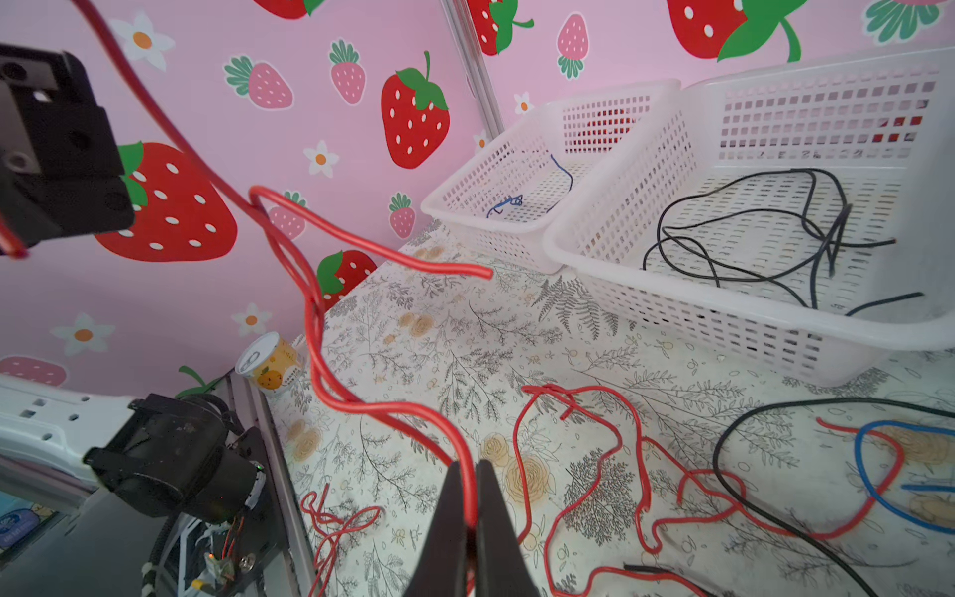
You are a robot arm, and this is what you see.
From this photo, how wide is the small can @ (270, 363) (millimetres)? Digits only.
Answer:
87
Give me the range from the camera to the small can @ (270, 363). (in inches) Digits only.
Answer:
19.6
